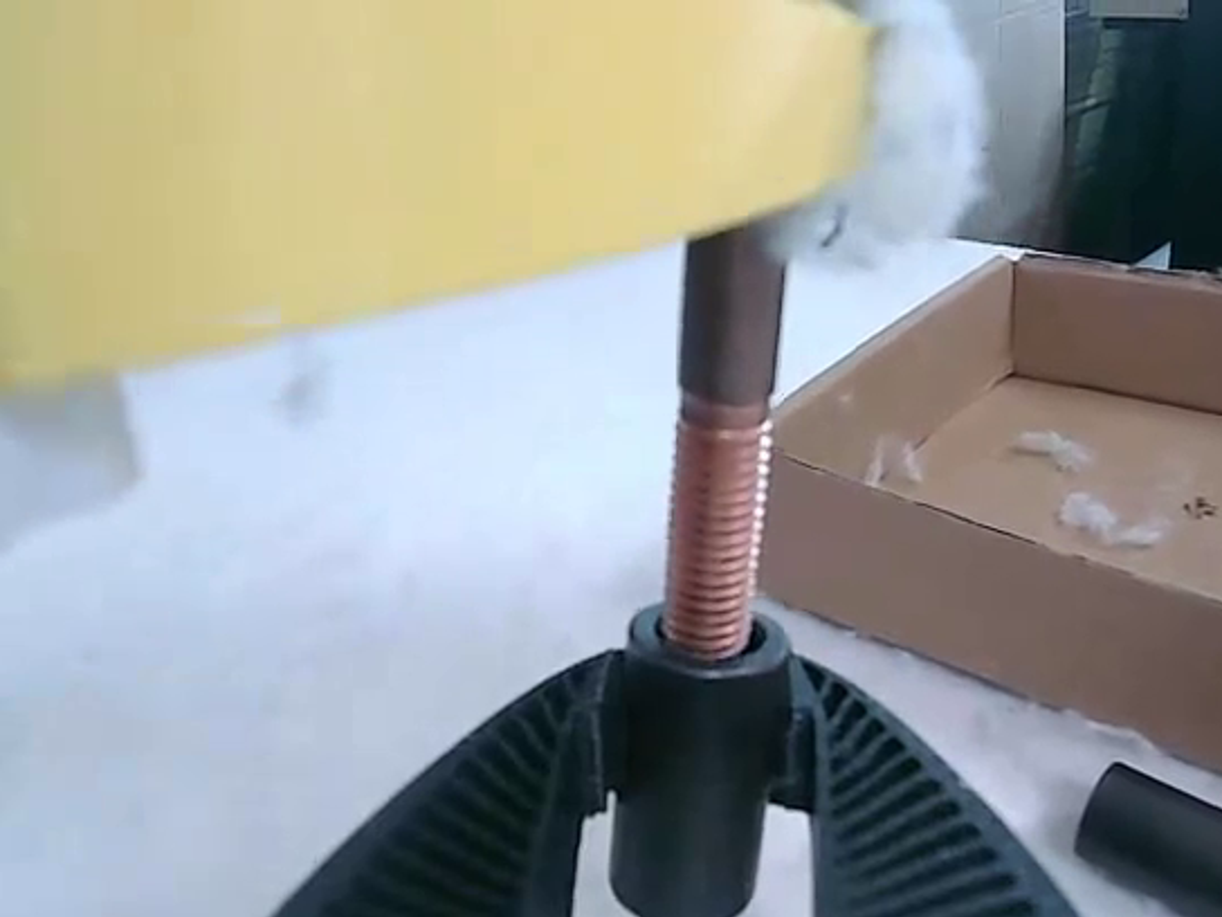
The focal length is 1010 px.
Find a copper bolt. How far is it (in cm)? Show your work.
Position in the image: (735, 282)
Edge pixels: (676, 441), (768, 447)
Size in pixels = √((768 − 676)² + (447 − 441)²) = 92 px
Actual size ≈ 1.0 cm
Distance = focal length × actual size ÷ size in pixels = 1010 × 1.0 ÷ 92 = 11.0 cm
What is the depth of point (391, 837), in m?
0.094
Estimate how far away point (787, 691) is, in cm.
12.3
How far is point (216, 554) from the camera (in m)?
0.283
